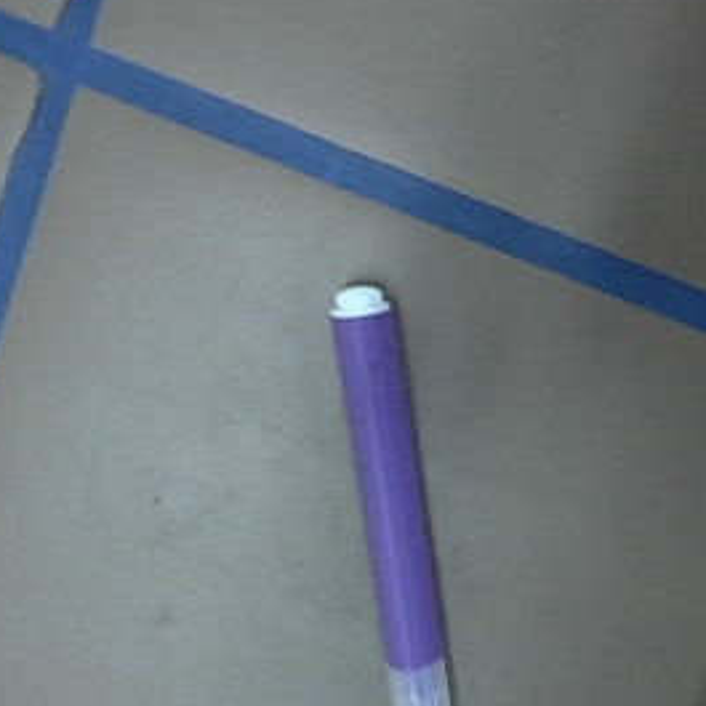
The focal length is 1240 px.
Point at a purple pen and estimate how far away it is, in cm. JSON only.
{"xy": [395, 542], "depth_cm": 31.4}
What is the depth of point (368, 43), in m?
0.301
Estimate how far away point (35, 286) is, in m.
0.314
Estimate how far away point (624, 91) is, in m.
0.302
